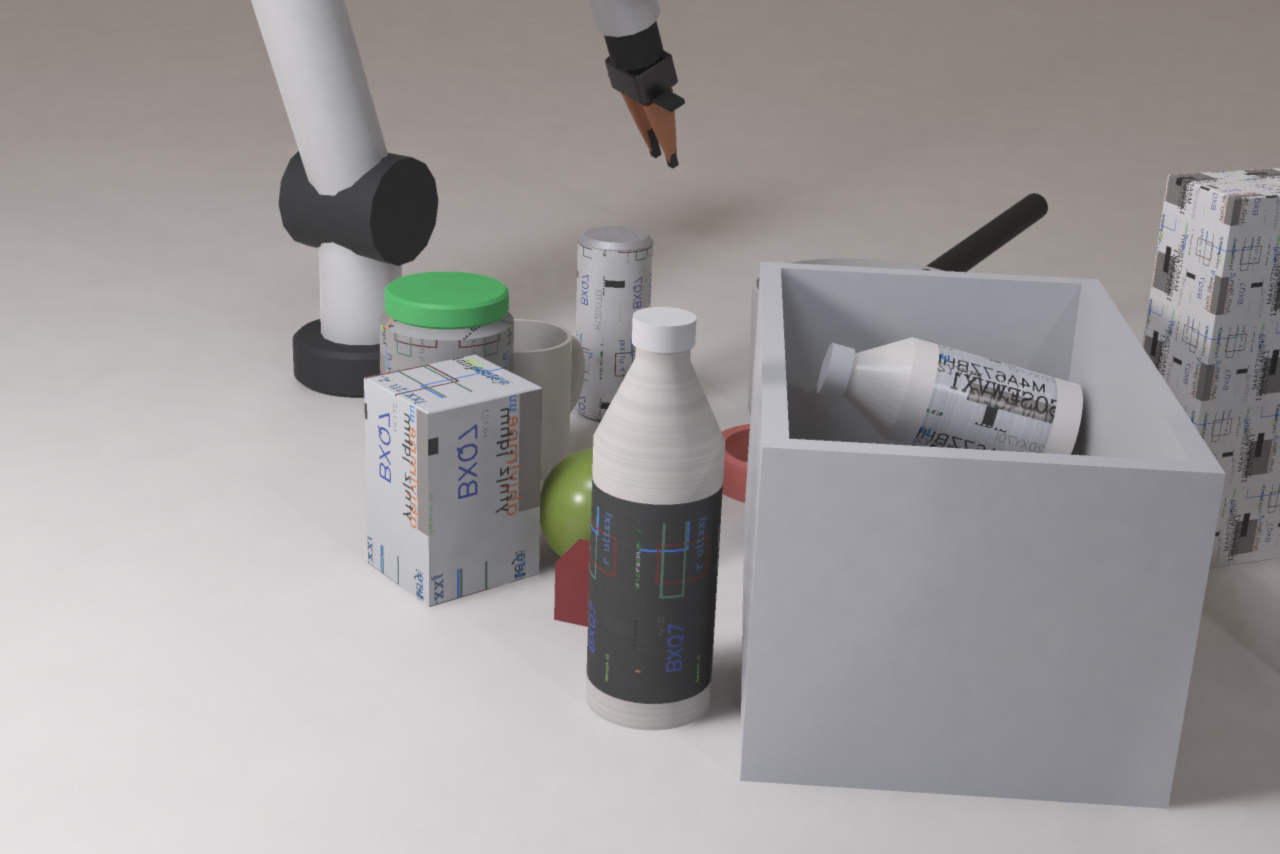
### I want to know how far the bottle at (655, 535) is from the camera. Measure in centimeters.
82.4 cm

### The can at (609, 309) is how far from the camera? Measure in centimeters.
121.9 cm

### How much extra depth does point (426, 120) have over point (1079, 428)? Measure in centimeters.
123.1 cm

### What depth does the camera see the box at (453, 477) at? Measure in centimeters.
95.8 cm

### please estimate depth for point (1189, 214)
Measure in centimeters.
100.4 cm

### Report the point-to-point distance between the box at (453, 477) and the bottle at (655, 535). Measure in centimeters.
17.5 cm

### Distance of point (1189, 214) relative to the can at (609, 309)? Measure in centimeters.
40.3 cm

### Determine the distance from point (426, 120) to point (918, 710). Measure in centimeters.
157.7 cm

